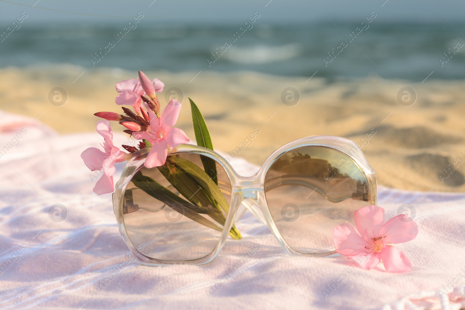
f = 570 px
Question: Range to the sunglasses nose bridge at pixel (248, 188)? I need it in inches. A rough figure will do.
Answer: Approximately 12 inches.

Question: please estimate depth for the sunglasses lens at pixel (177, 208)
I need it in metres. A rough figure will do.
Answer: Approximately 0.32 metres.

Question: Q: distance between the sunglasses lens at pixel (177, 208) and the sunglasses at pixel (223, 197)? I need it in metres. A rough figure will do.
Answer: Approximately 0.03 metres.

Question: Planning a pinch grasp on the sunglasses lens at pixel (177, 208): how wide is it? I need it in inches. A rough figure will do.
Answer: Approximately 2 inches.

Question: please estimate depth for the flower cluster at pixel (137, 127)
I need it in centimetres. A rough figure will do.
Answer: Approximately 29 centimetres.

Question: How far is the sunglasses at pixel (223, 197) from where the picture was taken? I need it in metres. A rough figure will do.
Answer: Approximately 0.32 metres.

